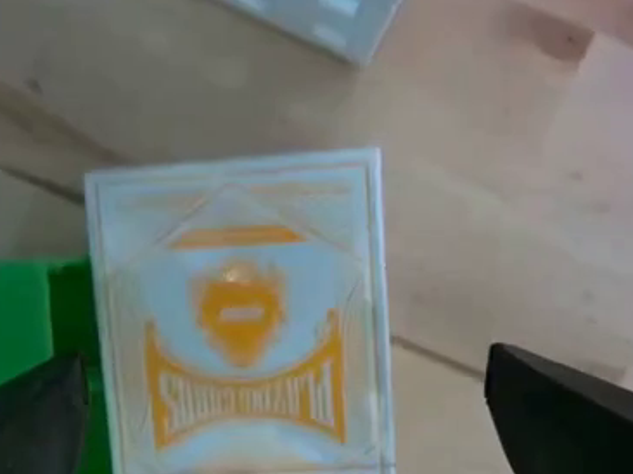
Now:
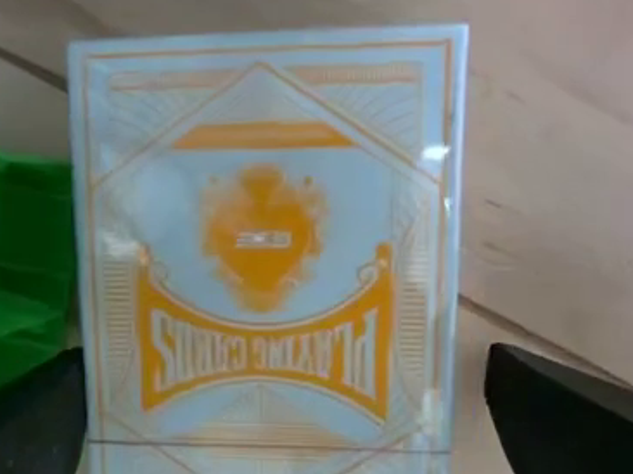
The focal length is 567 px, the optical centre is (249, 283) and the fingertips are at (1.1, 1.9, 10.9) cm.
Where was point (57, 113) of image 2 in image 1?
[75, 223]
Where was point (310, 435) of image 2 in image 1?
[288, 460]
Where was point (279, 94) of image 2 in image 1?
[246, 205]
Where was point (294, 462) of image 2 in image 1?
out of view
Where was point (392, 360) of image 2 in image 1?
[345, 397]
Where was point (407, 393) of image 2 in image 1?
[359, 422]
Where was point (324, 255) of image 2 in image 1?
[288, 322]
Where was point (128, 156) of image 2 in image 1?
[134, 256]
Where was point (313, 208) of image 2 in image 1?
[277, 288]
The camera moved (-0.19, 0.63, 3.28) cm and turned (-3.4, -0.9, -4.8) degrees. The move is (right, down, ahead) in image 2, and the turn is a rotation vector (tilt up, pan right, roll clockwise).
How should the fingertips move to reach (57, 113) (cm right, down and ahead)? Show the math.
In image 1: (75, 223)
Lens distortion: small
Corrected for the turn = (75, 223) rotated by (3.4, 0.9, 4.8) degrees = (90, 175)
Shift in y = 175 − 113 = 62 px
Pixels from centre = 175 − 283 = -108 px
Depth = (focal length × move down − pixels from centre × move ahead) / shift = (567 × 0.63 − (-108) × 3.28) / 62 = (357.21 − (-354.24)) / 62 = 711.45 / 62 = 11.5 cm
Right of the camera = (x − centre x) × depth / focal length = (57 − 249) × 11.5 / 567 = -3.9 cm
Down from the camera = (y − centre y) × depth / focal length = (113 − 283) × 11.5 / 567 = -3.4 cm
Offset = (right, down, depth) − fingertips = (-3.9, -3.4, 11.5) − (1.1, 1.9, 10.9) = (-5.0, -5.3, 0.6) cm
Is that point where the fingertips would close? no
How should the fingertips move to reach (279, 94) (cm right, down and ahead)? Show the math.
In image 1: (246, 205)
Lens distortion: small
Corrected for the turn = (246, 205) rotated by (3.4, 0.9, 4.8) degrees = (263, 171)
Shift in y = 171 − 94 = 77 px
Pixels from centre = 171 − 283 = -112 px
Depth = (focal length × move down − pixels from centre × move ahead) / shift = (567 × 0.63 − (-112) × 3.28) / 77 = (357.21 − (-367.36)) / 77 = 724.57 / 77 = 9.4 cm
Right of the camera = (x − centre x) × depth / focal length = (279 − 249) × 9.4 / 567 = 0.5 cm
Down from the camera = (y − centre y) × depth / focal length = (94 − 283) × 9.4 / 567 = -3.1 cm
Offset = (right, down, depth) − fingertips = (0.5, -3.1, 9.4) − (1.1, 1.9, 10.9) = (-0.6, -5.0, -1.5) cm
Is that point where the fingertips would close? no
